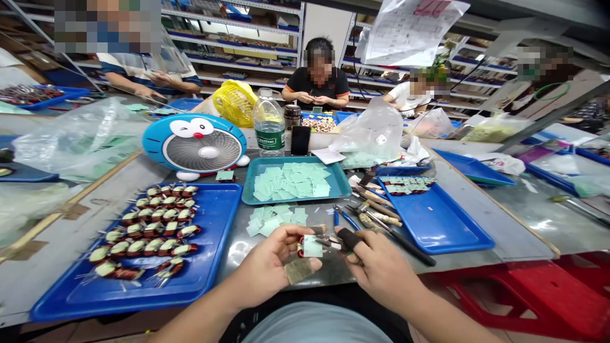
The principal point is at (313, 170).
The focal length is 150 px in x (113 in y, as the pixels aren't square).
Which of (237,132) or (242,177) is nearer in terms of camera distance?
(237,132)

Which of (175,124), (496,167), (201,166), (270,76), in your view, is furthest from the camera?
(270,76)

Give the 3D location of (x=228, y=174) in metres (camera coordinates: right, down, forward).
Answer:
(-0.272, 0.019, 0.484)

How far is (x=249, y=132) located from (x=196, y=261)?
536 mm

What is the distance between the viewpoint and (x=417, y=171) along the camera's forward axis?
2.125ft

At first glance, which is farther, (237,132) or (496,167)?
(496,167)

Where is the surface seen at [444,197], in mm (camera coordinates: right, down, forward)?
(505, 143, 581)

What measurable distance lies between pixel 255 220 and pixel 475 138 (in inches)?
46.99

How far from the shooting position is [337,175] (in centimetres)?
56.7

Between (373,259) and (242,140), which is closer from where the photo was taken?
(373,259)

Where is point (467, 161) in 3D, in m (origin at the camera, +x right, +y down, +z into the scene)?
(0.846, -0.057, 0.824)

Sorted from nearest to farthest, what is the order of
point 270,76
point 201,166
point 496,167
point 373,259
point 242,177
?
point 373,259, point 201,166, point 242,177, point 496,167, point 270,76

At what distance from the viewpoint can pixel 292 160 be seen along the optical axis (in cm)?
61.6

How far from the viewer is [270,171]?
55.3cm

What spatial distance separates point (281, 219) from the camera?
1.354ft

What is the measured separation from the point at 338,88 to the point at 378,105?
0.88m

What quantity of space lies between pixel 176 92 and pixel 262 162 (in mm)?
1078

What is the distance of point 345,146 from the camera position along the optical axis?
52.5cm

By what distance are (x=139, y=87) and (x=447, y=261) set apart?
5.456 ft

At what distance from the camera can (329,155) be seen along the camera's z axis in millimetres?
607

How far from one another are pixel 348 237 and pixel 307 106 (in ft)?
5.74

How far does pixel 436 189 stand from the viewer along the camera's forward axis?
1.970ft

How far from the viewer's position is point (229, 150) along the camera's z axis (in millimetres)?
469
